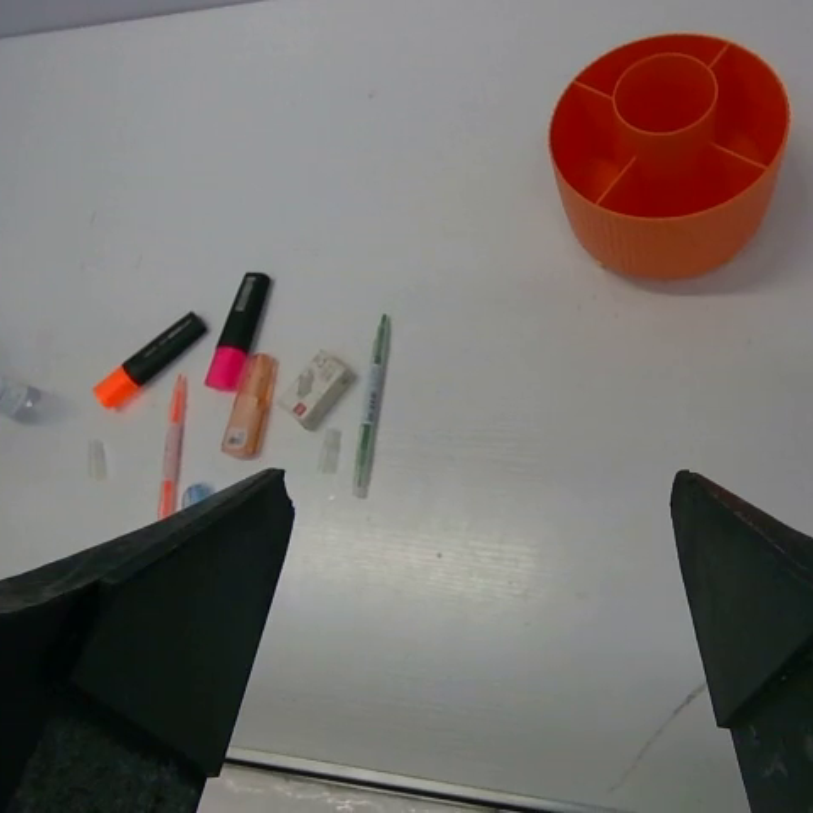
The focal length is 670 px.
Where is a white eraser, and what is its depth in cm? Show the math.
Position in the image: (326, 380)
Endpoints: (295, 416), (340, 361)
Span in the image = √((340 − 295)² + (416 − 361)²) = 71 px
Real span ≈ 5.3 cm
Depth = focal length × real span ÷ span in the image = 670 × 5.3 ÷ 71 = 50.0 cm
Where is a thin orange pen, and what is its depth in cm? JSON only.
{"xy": [171, 456], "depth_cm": 52.7}
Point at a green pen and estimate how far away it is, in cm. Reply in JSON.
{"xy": [366, 432], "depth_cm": 49.6}
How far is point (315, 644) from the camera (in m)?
0.452
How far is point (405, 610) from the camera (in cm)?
44.6
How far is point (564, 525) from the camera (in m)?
0.442
